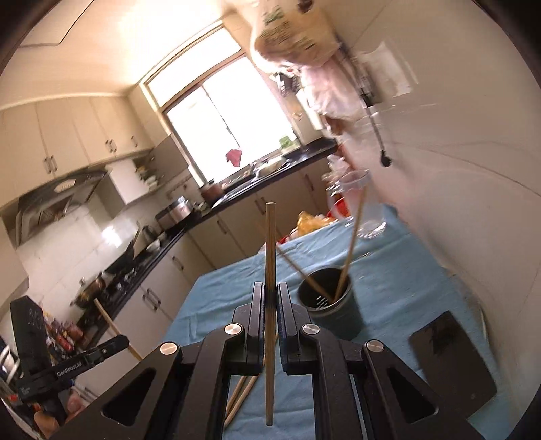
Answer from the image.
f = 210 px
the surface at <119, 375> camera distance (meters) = 0.68
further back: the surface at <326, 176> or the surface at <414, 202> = surface at <326, 176>
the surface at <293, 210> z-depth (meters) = 1.57
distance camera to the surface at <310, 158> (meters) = 1.37
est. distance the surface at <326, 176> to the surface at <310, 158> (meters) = 0.21
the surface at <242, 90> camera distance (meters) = 1.71
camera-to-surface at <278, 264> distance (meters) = 0.58
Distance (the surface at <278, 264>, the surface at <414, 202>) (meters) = 0.47
